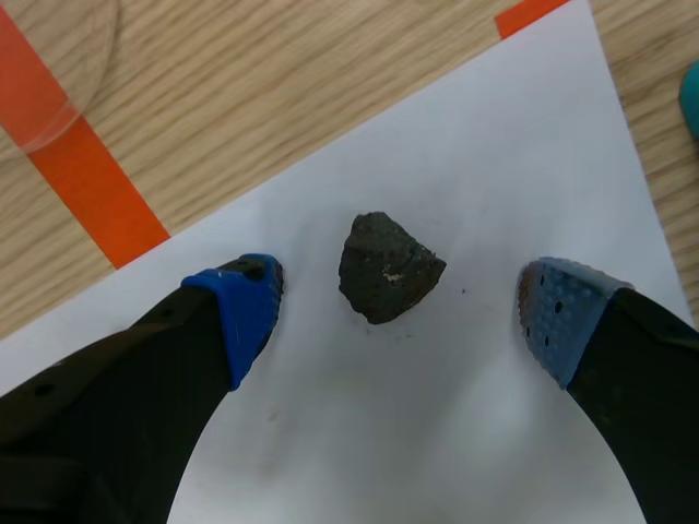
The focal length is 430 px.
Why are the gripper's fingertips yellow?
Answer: They're blue, not yellow.
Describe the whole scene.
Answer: A small, dark, rough lump sits on a white sheet between two black gripper fingers with blue tips. The sheet lies on a light wood-grain surface with strips of orange tape. Part of a clear round object shows at the top left, and a teal object is at the right edge.
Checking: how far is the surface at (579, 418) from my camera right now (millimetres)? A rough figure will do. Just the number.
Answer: 131
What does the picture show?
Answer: A dark, stone-like lump on white paper between the two fingers of a gripper.
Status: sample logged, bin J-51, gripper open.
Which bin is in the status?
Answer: J-51
